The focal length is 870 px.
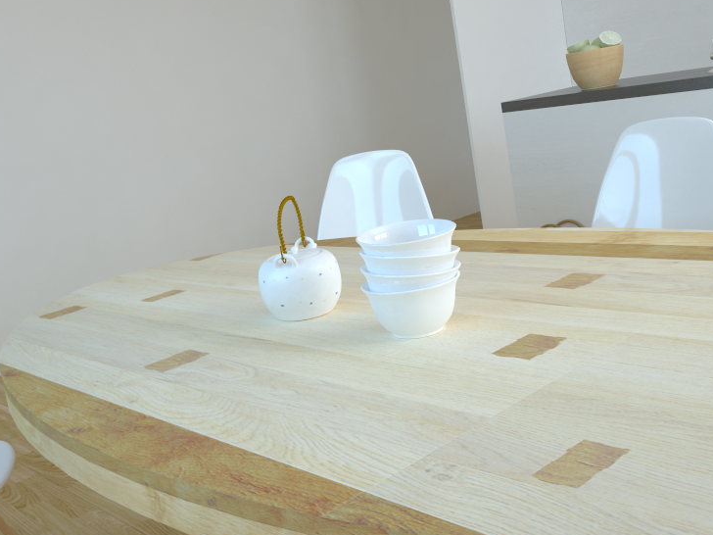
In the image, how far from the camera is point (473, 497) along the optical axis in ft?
2.63

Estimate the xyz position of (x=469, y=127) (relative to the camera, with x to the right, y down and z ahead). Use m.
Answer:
(0.60, -0.74, 4.58)

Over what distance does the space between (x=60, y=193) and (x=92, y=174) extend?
8.2 inches

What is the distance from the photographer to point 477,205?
22.0 feet

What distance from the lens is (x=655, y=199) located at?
2.19 metres

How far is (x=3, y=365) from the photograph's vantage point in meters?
1.55

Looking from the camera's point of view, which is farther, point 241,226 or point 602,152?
point 241,226

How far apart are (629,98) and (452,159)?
356cm

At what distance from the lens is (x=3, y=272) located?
430cm

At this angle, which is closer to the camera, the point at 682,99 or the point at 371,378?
the point at 371,378

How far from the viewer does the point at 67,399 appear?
1.29 m

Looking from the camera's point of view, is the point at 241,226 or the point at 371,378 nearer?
the point at 371,378

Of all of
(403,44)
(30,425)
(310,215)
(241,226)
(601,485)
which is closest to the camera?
(601,485)

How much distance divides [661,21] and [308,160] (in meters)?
2.25

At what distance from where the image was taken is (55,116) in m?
4.44

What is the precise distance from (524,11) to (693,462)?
14.4ft

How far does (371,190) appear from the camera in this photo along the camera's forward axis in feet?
8.90

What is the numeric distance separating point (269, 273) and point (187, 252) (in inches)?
142

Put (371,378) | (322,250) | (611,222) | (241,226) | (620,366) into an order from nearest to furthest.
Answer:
(620,366) < (371,378) < (322,250) < (611,222) < (241,226)

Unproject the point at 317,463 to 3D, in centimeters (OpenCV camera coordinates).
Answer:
(-4, 21, 93)

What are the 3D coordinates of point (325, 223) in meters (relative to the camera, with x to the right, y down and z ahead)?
(-0.10, -0.14, 2.73)

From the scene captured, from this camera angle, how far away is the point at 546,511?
756mm

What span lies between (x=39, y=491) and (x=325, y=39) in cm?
367
